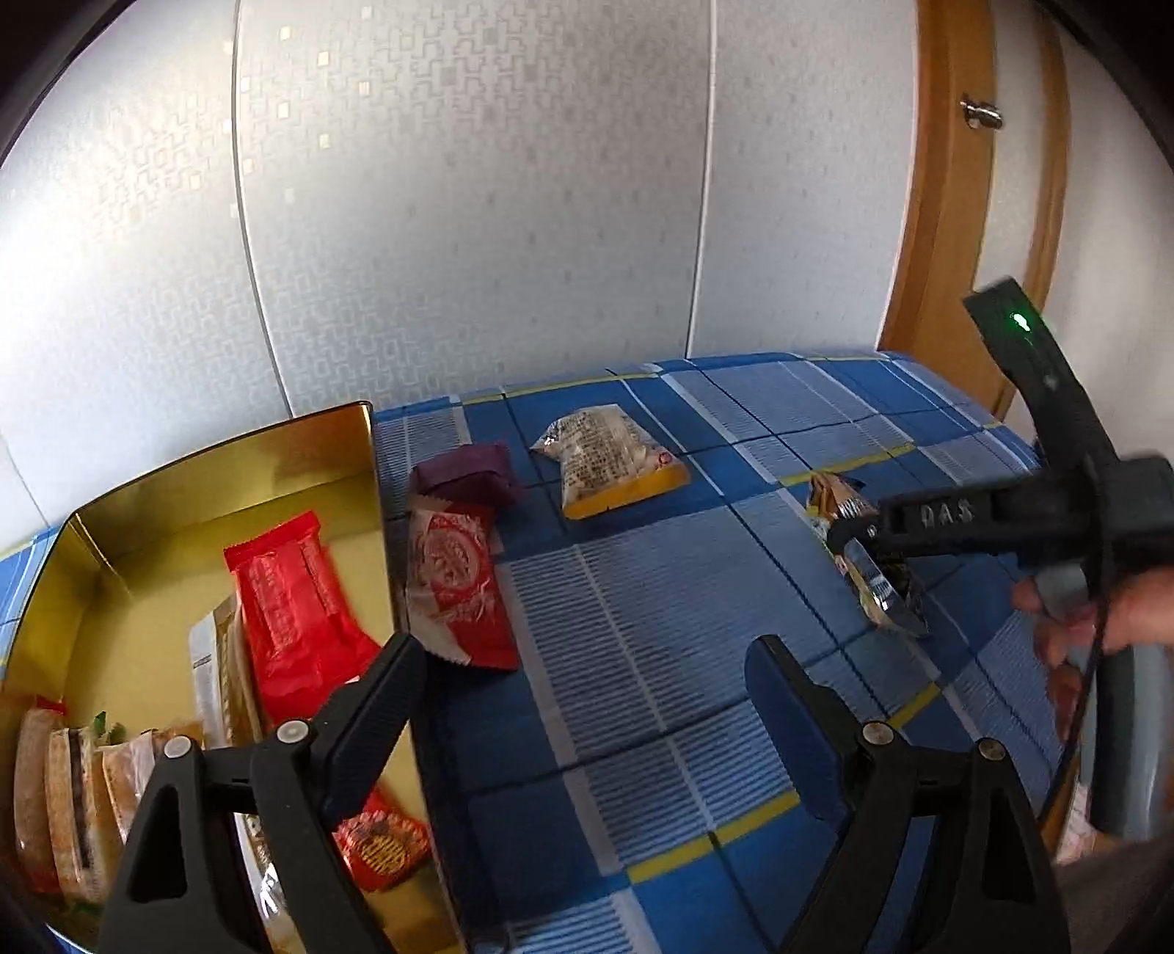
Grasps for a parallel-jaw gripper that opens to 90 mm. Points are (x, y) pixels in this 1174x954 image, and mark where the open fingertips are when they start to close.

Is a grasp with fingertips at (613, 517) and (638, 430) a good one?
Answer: No

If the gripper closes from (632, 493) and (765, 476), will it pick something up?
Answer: No

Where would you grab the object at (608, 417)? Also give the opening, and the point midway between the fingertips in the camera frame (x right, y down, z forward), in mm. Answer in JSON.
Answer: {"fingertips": [[548, 482], [693, 465]], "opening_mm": 87, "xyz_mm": [22, -21, 255]}

